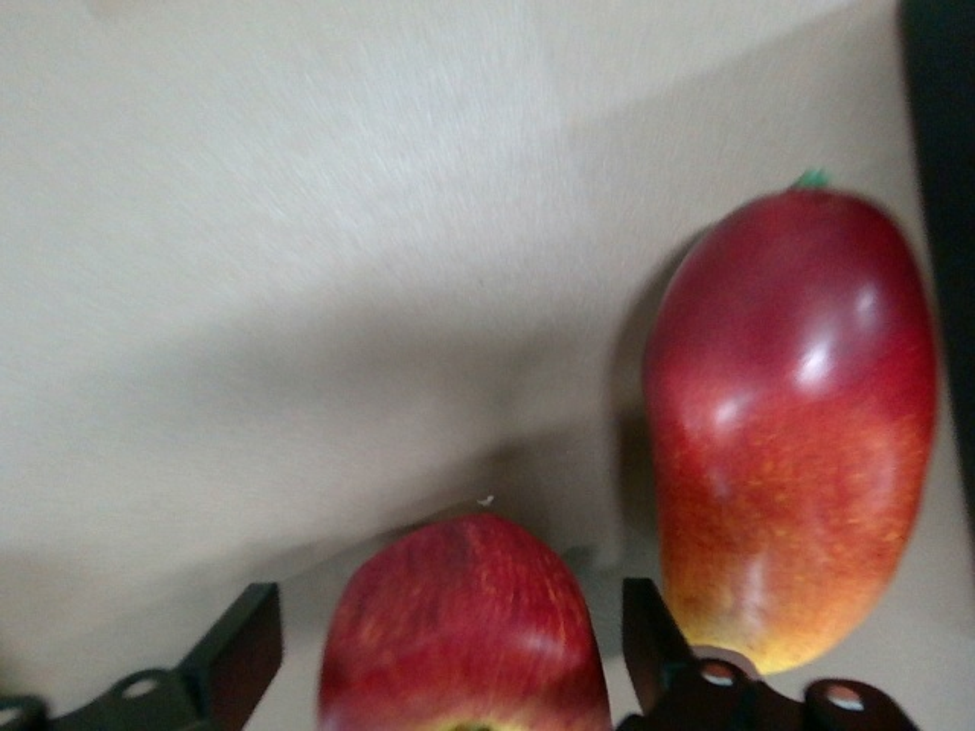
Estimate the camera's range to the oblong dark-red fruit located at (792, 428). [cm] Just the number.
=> 12.0
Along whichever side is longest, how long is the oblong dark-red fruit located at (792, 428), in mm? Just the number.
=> 109
